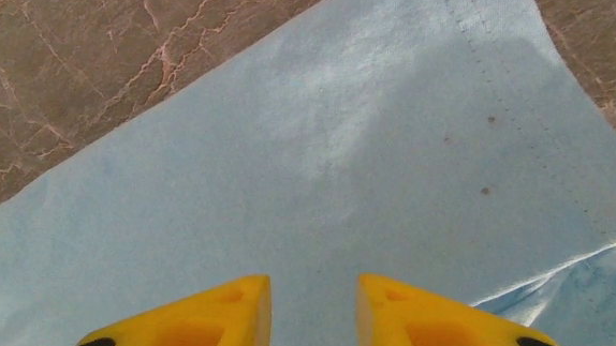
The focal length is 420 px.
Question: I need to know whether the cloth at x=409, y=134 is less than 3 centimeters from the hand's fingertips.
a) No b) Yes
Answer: a) No

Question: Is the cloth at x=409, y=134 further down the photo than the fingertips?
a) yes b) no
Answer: b) no

